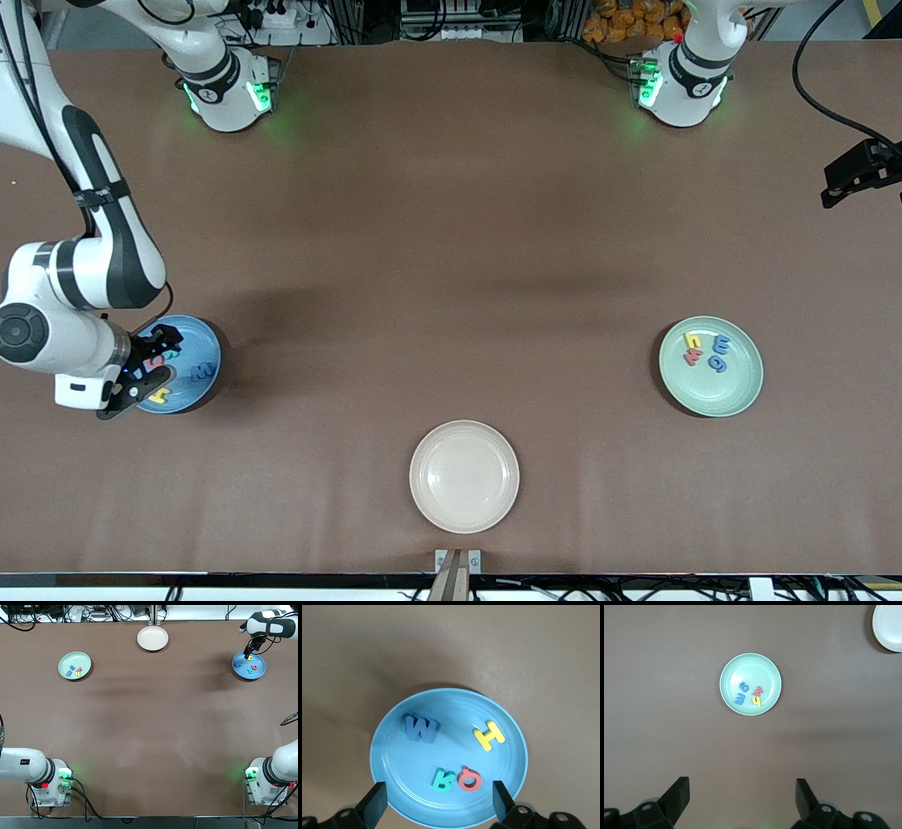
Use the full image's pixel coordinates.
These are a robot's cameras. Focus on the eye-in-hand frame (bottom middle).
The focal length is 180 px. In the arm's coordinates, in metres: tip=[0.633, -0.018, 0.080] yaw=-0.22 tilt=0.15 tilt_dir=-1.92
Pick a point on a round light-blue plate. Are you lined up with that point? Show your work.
Round light-blue plate: pixel (396, 759)
Spot straight below the gripper: (444, 747)
Error right in the image ≈ -0.065 m
Error up in the image ≈ -0.016 m
Image right, in the arm's axes = (cos(yaw), sin(yaw)) = (cos(-0.22), sin(-0.22)) = (0.976, -0.218)
Image up, in the arm's axes = (-sin(yaw), cos(yaw)) = (0.218, 0.976)
Move = error right * image right + error up * image up = -0.065 * (0.976, -0.218) + (-0.016) * (0.218, 0.976) = (-0.067, -0.001) m
New position = tip + move = (0.633, -0.018) + (-0.067, -0.001) = (0.566, -0.019) m
Length of the move = sqrt((-0.067)^2 + (-0.001)^2) = 0.067 m
Lined up (within 0.02 m)? 0.067 >= 0.02, so no
